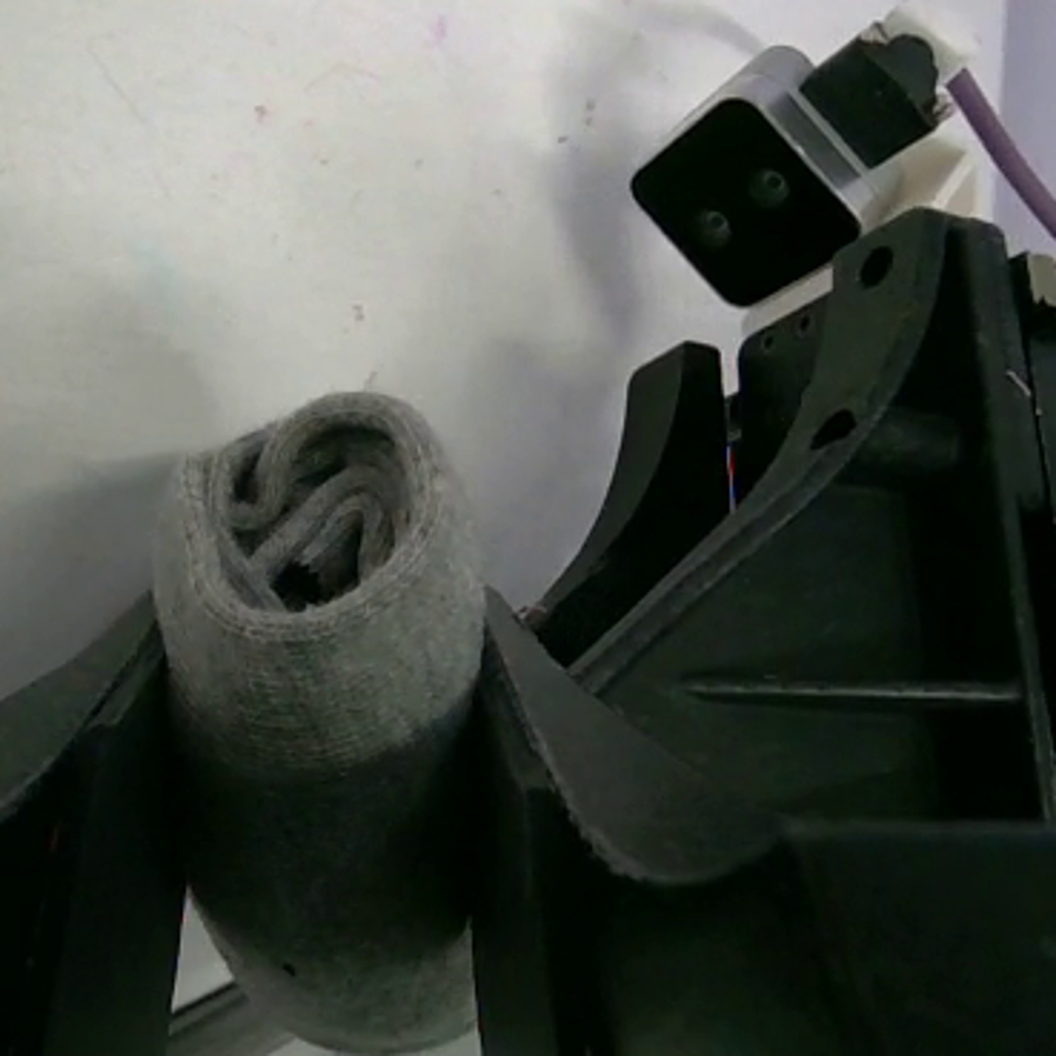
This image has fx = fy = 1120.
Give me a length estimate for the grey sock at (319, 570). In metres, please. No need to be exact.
0.07 metres.
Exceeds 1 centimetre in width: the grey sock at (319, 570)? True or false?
True.
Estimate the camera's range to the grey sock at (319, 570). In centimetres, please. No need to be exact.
12 centimetres.
